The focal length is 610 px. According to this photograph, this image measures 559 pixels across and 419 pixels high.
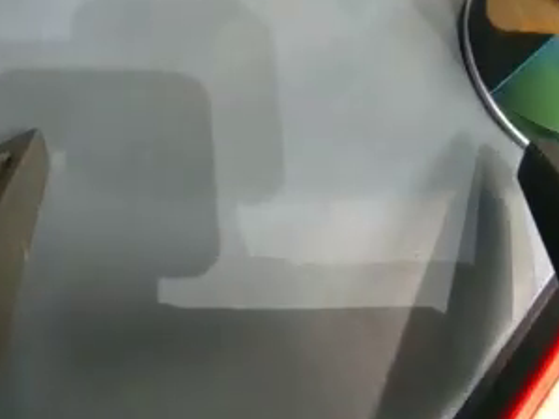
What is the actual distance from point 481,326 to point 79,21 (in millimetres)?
115

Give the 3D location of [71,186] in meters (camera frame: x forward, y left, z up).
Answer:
(0.134, 0.046, 0.005)

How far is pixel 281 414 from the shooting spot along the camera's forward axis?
0.125 meters

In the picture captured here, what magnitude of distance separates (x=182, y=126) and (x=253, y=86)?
1.9 centimetres

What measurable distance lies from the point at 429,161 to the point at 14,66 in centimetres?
9.9

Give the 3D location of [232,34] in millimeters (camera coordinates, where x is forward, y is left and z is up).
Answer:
(148, 11, 42)

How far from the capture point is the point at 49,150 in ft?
0.444

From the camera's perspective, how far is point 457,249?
13.8 cm

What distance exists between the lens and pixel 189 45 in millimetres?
146

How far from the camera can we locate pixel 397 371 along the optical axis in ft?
0.426

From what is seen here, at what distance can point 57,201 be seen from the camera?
132mm

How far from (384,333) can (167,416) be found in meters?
0.048

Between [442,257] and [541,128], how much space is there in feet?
0.116

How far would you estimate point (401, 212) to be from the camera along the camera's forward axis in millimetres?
139

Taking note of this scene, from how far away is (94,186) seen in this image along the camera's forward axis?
0.440ft

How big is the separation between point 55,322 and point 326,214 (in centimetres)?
6.2

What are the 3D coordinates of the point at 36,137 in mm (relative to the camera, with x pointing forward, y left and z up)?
(124, 50, 15)

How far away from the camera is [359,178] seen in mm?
140
